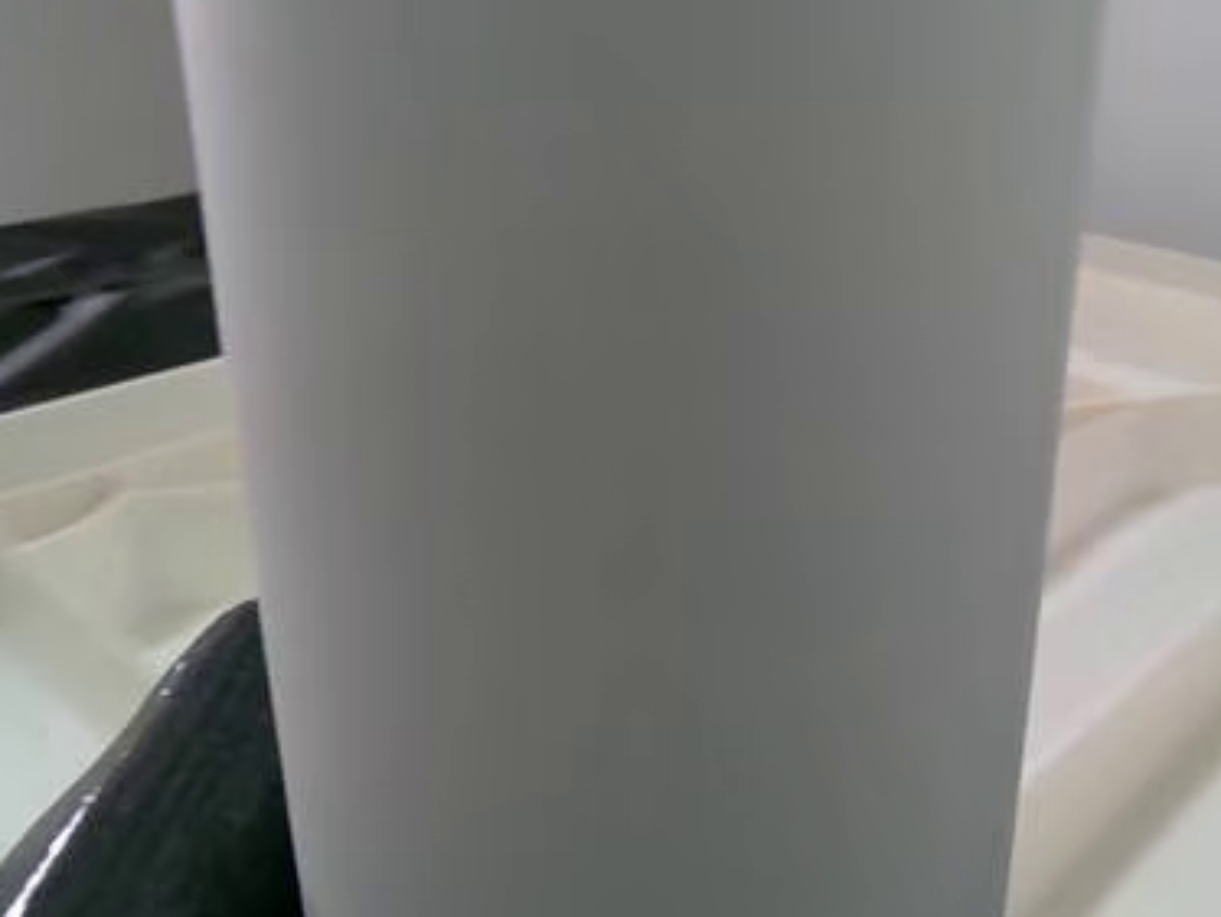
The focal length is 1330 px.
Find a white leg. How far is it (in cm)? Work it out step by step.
Location: (703, 866)
Edges: (249, 466), (1049, 466)
Size in the image = 1049 − 249 = 800 px
Actual size ≈ 3.7 cm
Distance from the camera = focal length × actual size / size in the image = 1330 × 3.7 / 800 = 6.2 cm
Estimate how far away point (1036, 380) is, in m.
0.063
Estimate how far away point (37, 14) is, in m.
0.827
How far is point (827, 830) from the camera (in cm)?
6.1
